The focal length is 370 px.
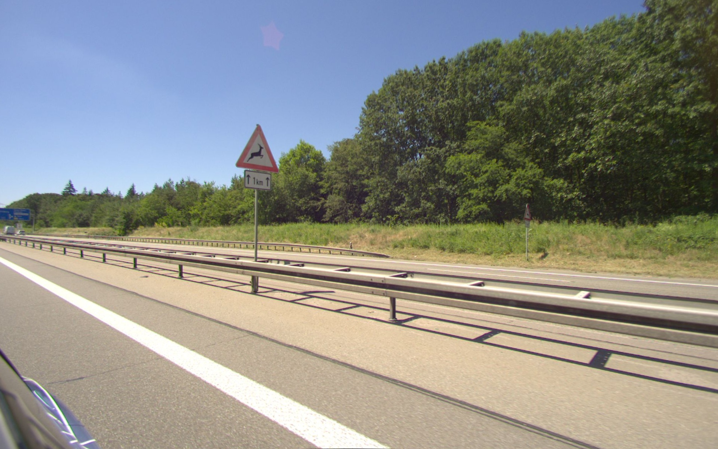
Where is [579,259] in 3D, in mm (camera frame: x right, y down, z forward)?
(13008, 2016, 21469)

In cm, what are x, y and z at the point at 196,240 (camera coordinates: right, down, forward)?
(-2337, 248, 5568)

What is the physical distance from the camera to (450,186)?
126 feet

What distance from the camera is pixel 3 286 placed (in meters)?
9.65

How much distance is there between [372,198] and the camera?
156 feet

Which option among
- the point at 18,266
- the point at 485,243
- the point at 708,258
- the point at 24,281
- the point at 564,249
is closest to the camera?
the point at 24,281

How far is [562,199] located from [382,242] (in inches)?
639

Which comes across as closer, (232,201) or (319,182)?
(319,182)

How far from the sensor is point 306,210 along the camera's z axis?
60892 millimetres

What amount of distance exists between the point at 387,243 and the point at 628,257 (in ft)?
55.4

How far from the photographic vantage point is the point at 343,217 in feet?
175

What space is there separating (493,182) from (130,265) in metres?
29.0

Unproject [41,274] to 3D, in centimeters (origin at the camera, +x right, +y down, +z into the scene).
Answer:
(-1013, 161, 1212)

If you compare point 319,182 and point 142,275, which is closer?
point 142,275

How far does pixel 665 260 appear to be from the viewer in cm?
1911

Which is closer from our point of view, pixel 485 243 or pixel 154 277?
pixel 154 277

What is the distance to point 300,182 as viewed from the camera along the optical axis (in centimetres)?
5767

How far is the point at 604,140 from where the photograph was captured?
28918 mm

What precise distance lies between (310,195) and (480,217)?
3315 cm

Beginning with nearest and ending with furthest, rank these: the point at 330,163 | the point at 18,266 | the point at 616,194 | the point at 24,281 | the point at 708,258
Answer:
the point at 24,281, the point at 18,266, the point at 708,258, the point at 616,194, the point at 330,163

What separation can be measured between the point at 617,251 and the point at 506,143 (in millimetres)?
15202

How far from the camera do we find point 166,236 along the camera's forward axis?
63755mm

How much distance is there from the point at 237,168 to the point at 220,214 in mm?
73043
